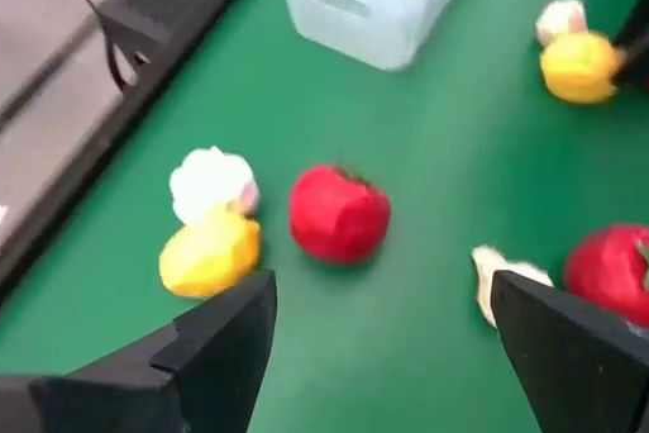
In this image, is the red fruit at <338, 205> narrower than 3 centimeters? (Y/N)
N
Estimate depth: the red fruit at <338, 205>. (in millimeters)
253 millimeters
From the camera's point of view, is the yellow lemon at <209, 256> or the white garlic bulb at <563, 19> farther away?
the white garlic bulb
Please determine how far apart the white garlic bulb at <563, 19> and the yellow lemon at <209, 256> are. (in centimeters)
35.3 centimeters
